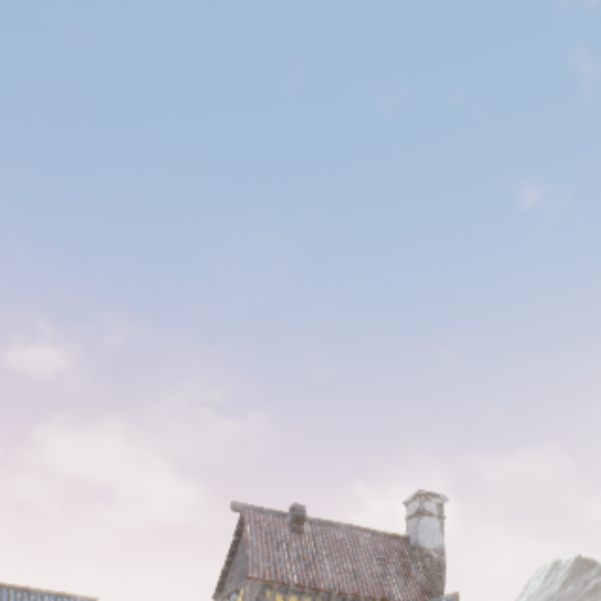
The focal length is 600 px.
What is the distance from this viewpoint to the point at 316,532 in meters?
21.6

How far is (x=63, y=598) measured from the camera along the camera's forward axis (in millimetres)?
24211

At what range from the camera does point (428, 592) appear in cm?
1990

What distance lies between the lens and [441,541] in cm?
2250

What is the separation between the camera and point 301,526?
21.3m

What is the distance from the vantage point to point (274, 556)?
19.4 meters

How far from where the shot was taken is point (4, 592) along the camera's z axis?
23.4 meters
